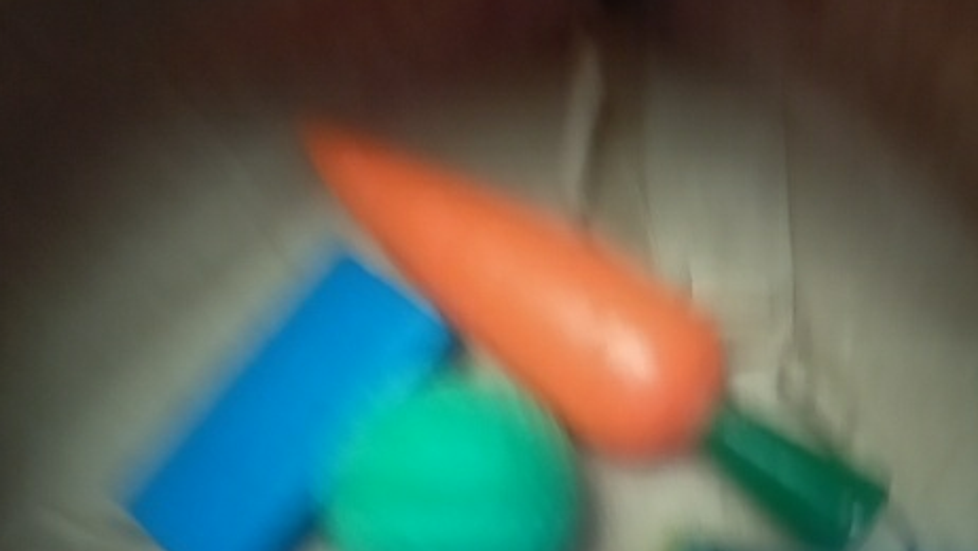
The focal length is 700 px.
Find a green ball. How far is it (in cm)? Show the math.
Position in the image: (456, 492)
Edges: (330, 487), (576, 514)
Apparent size = sqrt((576 - 330)^2 + (514 - 487)^2) = 247 px
Physical size ≈ 4.0 cm
Distance from the camera = focal length * physical size / apparent size = 700 * 4.0 / 247 = 11.3 cm
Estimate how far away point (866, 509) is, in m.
0.11
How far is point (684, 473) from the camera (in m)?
0.13
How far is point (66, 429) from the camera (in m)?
0.14
